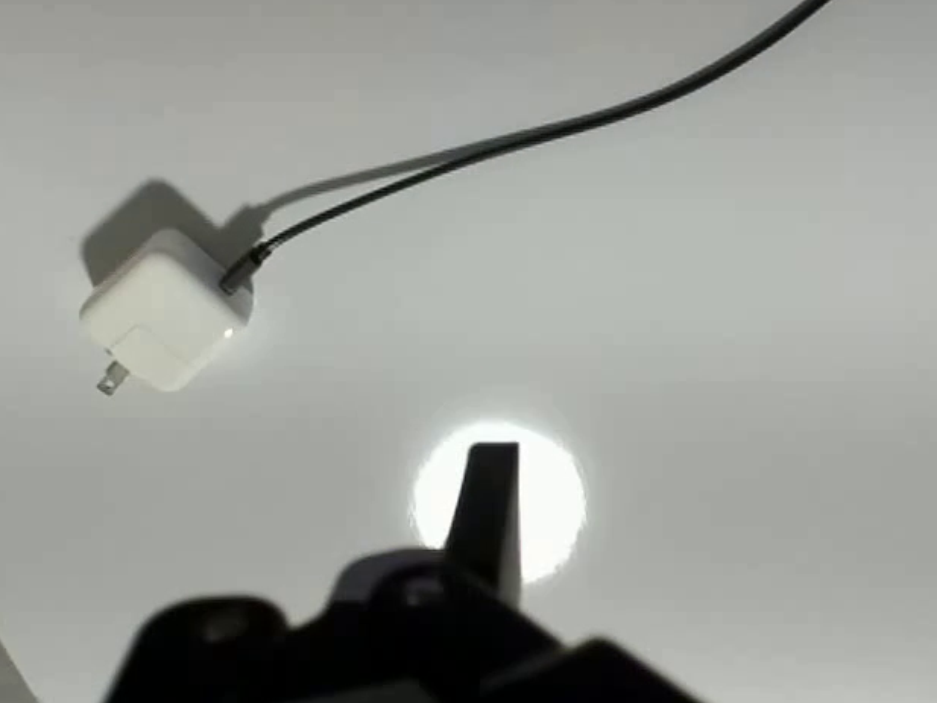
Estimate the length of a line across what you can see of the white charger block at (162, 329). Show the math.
Actual size ≈ 4.4 cm
Edge pixels: (110, 277), (200, 367)
Size in pixels = √((200 − 110)² + (367 − 277)²) = 127 px
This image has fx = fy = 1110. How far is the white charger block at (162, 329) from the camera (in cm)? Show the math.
Depth = focal length × actual size / size in pixels = 1110 × 4.4 / 127 = 38.5 cm
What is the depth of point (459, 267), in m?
0.441
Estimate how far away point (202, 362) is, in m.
0.409
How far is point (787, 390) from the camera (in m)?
0.487
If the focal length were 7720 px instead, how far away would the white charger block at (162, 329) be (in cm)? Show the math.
Depth = focal length × actual size / size in pixels = 7720 × 4.4 / 127 = 267.5 cm
